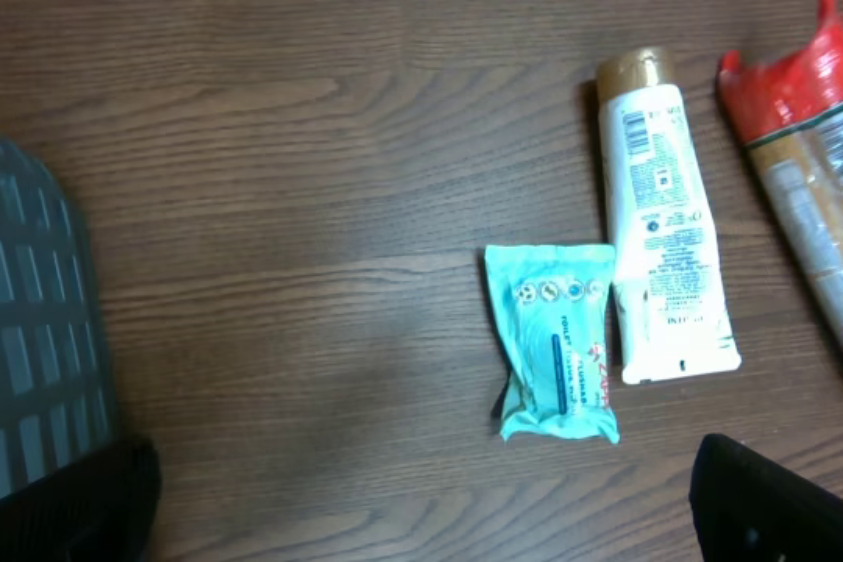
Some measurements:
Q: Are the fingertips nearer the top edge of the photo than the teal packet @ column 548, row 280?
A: no
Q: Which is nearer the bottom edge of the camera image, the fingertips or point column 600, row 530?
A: point column 600, row 530
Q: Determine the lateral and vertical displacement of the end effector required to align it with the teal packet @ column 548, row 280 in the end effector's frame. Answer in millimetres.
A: 83 mm to the right and 69 mm down
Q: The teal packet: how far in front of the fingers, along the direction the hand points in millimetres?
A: 221 mm
